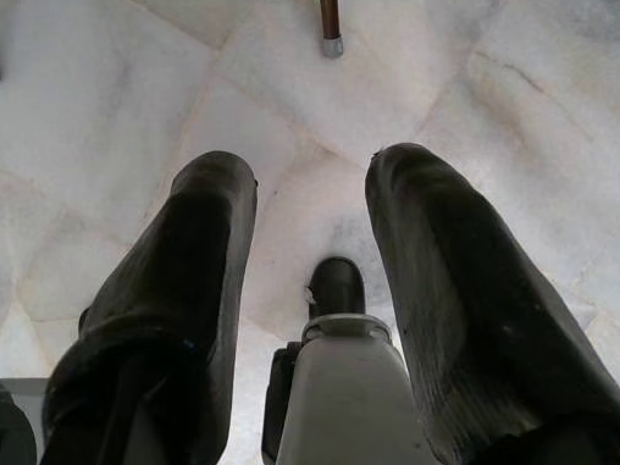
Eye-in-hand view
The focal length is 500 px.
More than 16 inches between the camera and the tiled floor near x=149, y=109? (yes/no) Yes.
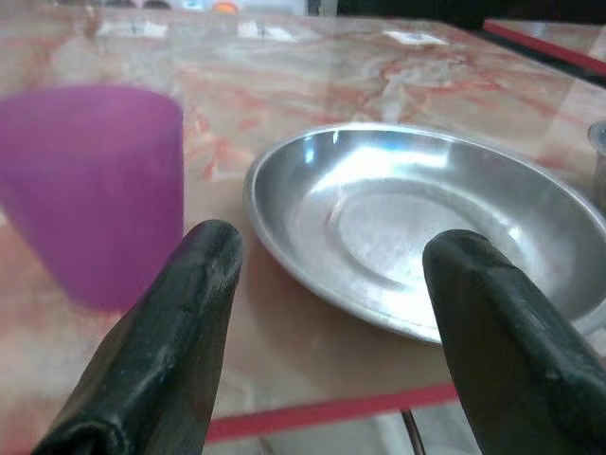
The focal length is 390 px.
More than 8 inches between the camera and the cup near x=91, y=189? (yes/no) No.
